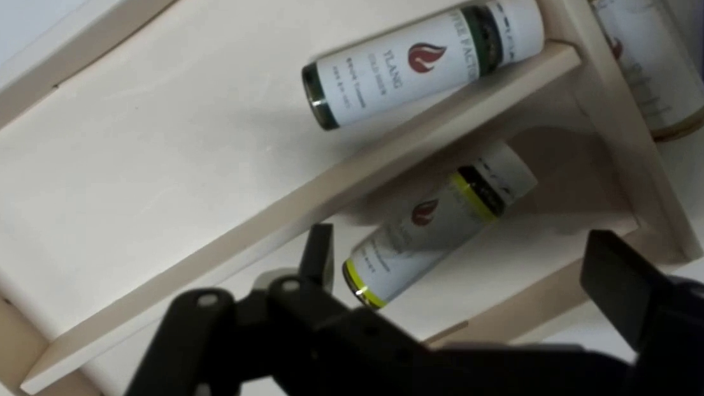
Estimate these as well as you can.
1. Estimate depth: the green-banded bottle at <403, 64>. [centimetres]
Approx. 14.3 cm
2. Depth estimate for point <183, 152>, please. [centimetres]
Approx. 18.1 cm
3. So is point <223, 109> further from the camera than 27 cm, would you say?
No
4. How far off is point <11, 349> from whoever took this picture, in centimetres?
Approx. 19.7 cm
